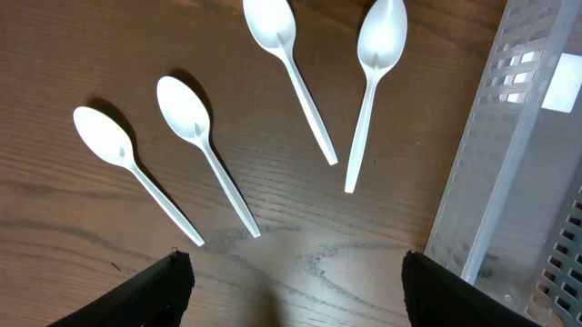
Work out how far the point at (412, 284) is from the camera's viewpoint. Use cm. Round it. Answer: roughly 9 cm
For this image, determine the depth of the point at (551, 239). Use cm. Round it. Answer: roughly 27 cm
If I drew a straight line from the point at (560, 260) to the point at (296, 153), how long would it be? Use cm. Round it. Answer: roughly 26 cm
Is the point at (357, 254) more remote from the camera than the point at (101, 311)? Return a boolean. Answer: true
